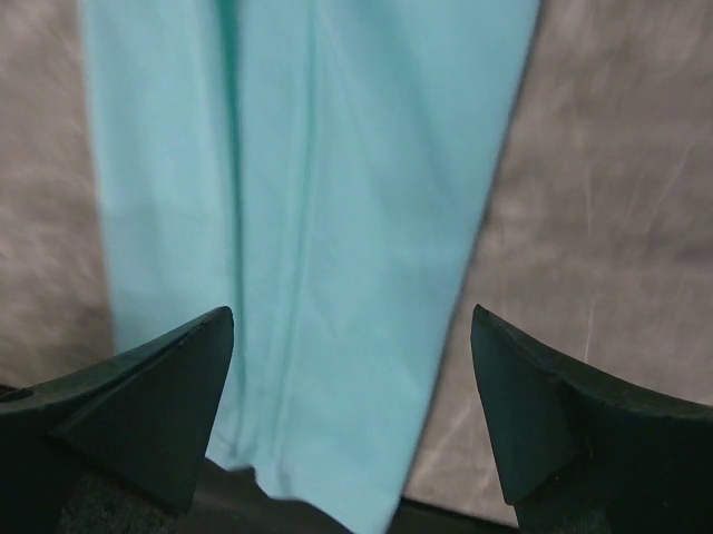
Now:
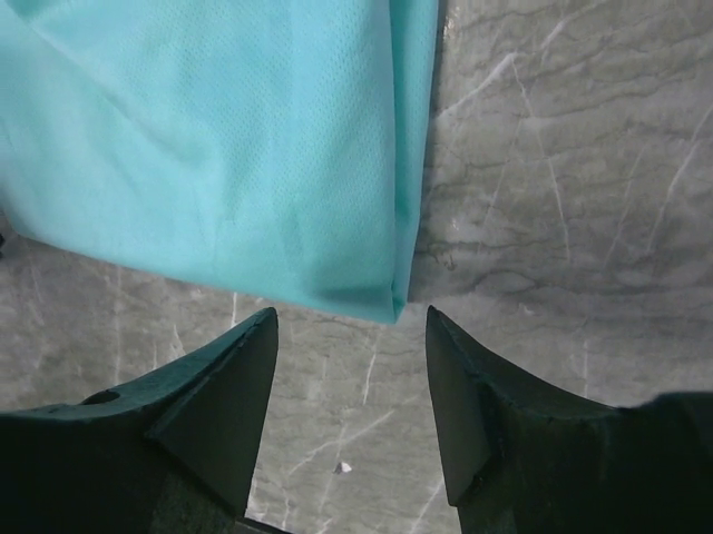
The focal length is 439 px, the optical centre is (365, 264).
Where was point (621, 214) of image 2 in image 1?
[629, 206]
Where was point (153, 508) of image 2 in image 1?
on the gripper
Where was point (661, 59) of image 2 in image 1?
[666, 105]
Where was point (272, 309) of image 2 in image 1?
on the gripper
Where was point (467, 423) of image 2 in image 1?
on the gripper
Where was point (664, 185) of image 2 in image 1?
[660, 188]
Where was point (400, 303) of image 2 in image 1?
moved
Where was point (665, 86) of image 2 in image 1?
[667, 122]
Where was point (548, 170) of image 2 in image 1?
[583, 172]
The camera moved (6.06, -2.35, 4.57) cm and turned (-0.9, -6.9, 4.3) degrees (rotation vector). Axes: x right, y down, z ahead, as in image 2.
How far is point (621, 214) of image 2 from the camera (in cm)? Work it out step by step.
Same point in image 1: (629, 206)
Lens distortion: small
With the camera's turn undone = (629, 206) rotated by (0.9, 6.9, -4.3) degrees = (702, 170)
Parallax in x = 702 − 621 = 81 px
Pixels from centre = 702 − 365 = 337 px
Depth = (focal length × move right − pixels from centre × move ahead) ÷ parallax = (439 × 6.06 − 337 × 4.57) ÷ 81 = (2660.34 − 1540.09) ÷ 81 = 1120.25 ÷ 81 = 13.8 cm
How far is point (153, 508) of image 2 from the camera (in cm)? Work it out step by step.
Same point in image 1: it moves with the camera, so can't triangulate
Depth ≈ 6.8 cm
